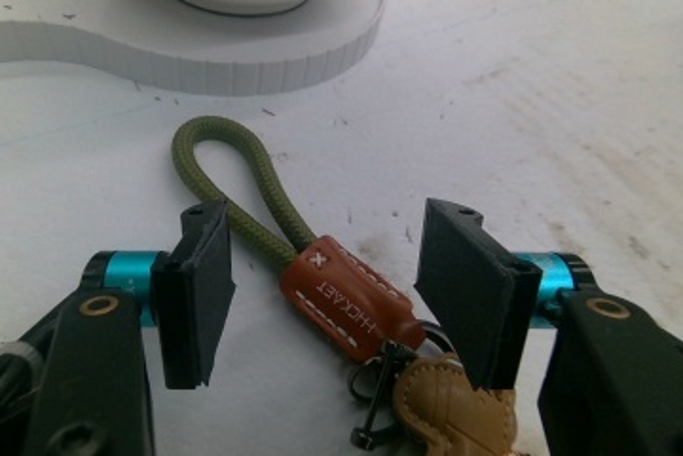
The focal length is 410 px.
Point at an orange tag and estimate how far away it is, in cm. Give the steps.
Location: (350, 301)
Edge pixels: (300, 254), (390, 339)
Size in the image = sqrt((390 - 300)^2 + (339 - 254)^2) = 124 px
True size ≈ 3.3 cm
Depth = focal length * true size / size in the image = 410 * 3.3 / 124 = 10.9 cm
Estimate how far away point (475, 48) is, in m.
0.220
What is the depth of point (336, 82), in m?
0.183
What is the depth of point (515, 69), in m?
0.215
